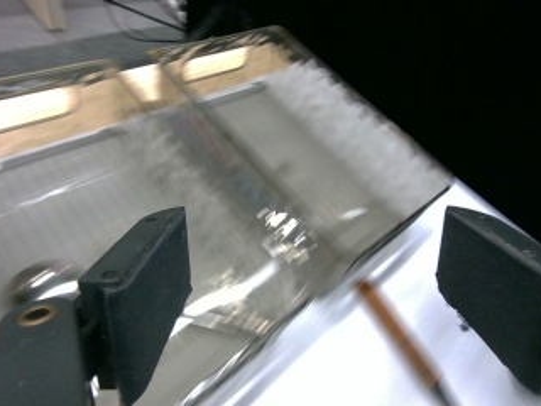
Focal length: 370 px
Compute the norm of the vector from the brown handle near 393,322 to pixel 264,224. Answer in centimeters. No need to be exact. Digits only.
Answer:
14
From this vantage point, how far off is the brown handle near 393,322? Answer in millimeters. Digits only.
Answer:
307
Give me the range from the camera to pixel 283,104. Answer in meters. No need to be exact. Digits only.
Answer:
0.46
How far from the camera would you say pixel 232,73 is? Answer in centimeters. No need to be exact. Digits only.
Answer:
43
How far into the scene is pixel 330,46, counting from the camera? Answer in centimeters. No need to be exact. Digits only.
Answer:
86
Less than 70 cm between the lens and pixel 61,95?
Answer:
yes
